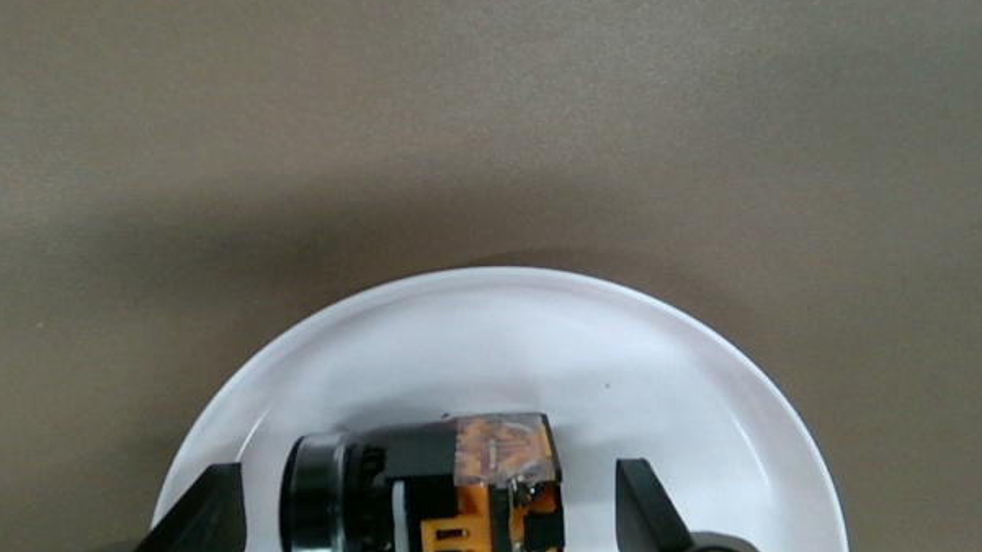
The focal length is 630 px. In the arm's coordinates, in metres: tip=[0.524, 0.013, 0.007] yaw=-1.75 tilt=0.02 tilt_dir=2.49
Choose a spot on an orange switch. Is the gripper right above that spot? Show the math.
Orange switch: at (435, 502)
Going straight down, the gripper lands at: (428, 472)
Error right in the picture ≈ 0.003 m
Error up in the picture ≈ 0.003 m
Picture right, in the arm's axes = (cos(yaw), sin(yaw)) = (cos(-1.75), sin(-1.75)) = (-0.178, -0.984)
Picture up, in the arm's axes = (-sin(yaw), cos(yaw)) = (0.984, -0.178)
Move = error right × picture right + error up × picture up = 0.003 × (-0.178, -0.984) + 0.003 × (0.984, -0.178) = (0.002, -0.003) m
Target = tip + move = (0.524, 0.013) + (0.002, -0.003) = (0.526, 0.010) m
Distance to move = √(0.002² + (-0.003)²) = 0.004 m
Lined up (within 0.02 m)? 0.004 < 0.02, so yes
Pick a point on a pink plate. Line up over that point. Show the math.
Pink plate: at (598, 338)
Going straight down, the gripper lands at: (428, 472)
Error right in the picture ≈ 0.045 m
Error up in the picture ≈ 0.034 m
Picture right, in the arm's axes = (cos(yaw), sin(yaw)) = (cos(-1.75), sin(-1.75)) = (-0.178, -0.984)
Picture up, in the arm's axes = (-sin(yaw), cos(yaw)) = (0.984, -0.178)
Move = error right × picture right + error up × picture up = 0.045 × (-0.178, -0.984) + 0.034 × (0.984, -0.178) = (0.025, -0.050) m
Target = tip + move = (0.524, 0.013) + (0.025, -0.050) = (0.549, -0.037) m
Distance to move = √(0.025² + (-0.050)²) = 0.056 m
Already lined up (within 0.02 m)? 0.056 ≥ 0.02, so no
